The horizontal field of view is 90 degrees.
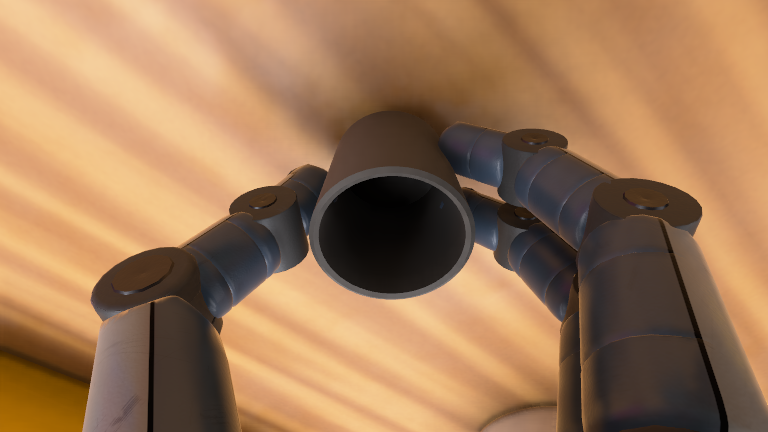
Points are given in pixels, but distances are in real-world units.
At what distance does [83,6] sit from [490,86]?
0.436 feet

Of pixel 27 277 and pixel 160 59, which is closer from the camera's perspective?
pixel 160 59

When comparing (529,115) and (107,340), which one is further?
(529,115)

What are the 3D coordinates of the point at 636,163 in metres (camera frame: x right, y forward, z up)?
(0.096, 0.146, 0.020)

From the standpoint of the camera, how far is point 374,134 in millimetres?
111

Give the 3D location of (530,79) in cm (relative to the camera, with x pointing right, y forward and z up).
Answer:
(4.9, 13.0, 4.6)

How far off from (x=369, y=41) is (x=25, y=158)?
0.143 meters

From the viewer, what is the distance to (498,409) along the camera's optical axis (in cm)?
24.1

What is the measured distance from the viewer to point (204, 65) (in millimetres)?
130

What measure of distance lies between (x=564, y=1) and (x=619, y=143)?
0.183 ft

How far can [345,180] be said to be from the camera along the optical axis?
0.302 feet

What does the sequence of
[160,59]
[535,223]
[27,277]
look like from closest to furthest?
[535,223] < [160,59] < [27,277]

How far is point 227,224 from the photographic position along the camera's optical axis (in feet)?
0.314

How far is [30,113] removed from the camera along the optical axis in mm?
141

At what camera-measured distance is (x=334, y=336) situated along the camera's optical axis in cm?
20.6

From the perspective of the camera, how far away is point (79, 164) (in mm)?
152

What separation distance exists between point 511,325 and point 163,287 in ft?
0.553

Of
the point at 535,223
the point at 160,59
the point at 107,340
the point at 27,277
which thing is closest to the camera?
the point at 107,340

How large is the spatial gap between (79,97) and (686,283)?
7.07 inches

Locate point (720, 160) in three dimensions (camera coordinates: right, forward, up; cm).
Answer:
(12.6, 14.5, 2.1)

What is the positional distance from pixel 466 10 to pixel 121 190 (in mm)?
149

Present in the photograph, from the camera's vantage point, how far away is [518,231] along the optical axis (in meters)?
0.107
